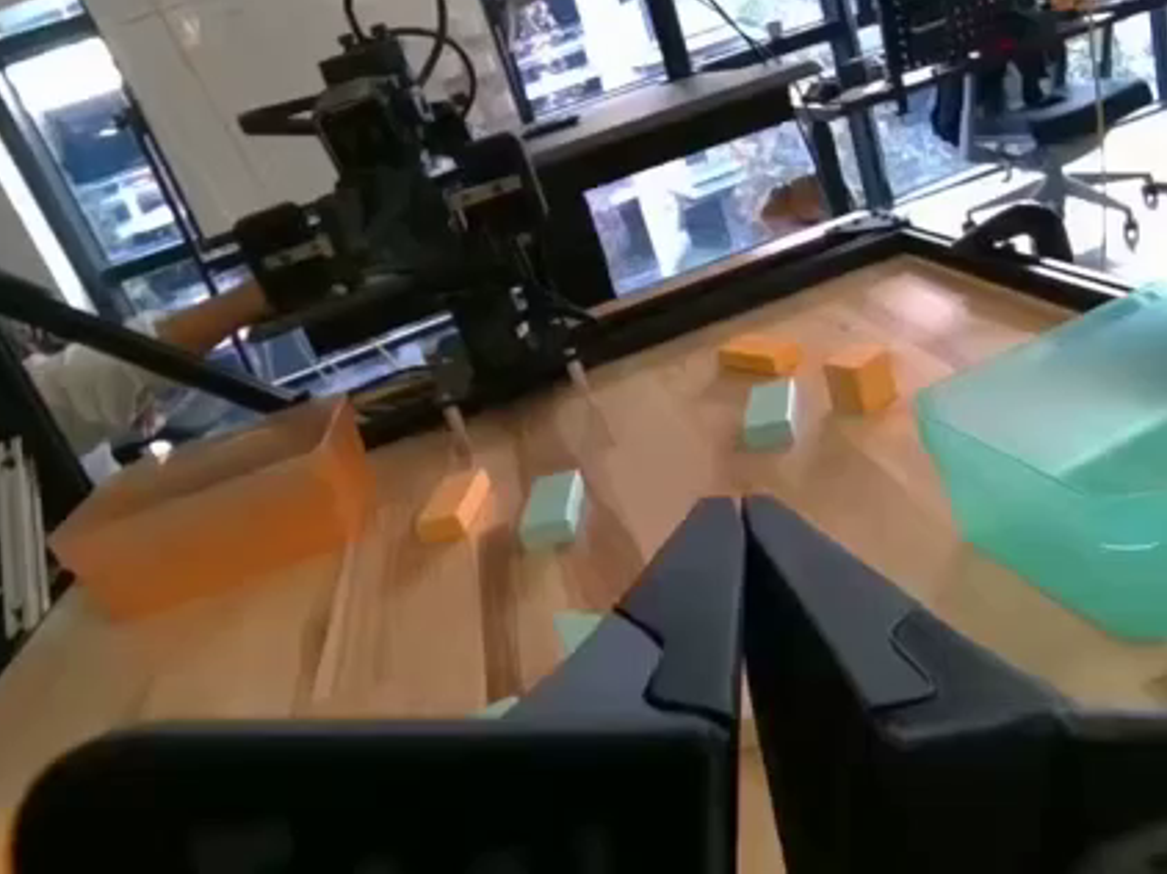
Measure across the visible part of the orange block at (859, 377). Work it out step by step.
True size ≈ 4.0 cm
Endpoints: (853, 346), (866, 412)
Size in pixels = √((866 − 853)² + (412 − 346)²) = 67 px
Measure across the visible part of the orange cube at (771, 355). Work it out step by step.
True size ≈ 6.0 cm
Endpoints: (720, 355), (800, 355)
Size in pixels = 800 − 720 = 80 px
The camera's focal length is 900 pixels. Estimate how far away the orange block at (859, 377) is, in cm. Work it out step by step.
Depth = focal length × true size / size in pixels = 900 × 4.0 / 67 = 53.7 cm
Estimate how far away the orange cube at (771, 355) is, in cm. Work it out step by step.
Depth = focal length × true size / size in pixels = 900 × 6.0 / 80 = 67.5 cm
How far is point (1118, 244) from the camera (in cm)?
301.8
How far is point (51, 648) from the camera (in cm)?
57.3
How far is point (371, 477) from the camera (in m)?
0.670
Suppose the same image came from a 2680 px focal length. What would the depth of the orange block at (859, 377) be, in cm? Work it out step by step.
Depth = focal length × true size / size in pixels = 2680 × 4.0 / 67 = 160.0 cm
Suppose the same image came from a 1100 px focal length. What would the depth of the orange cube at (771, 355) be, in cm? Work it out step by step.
Depth = focal length × true size / size in pixels = 1100 × 6.0 / 80 = 82.5 cm
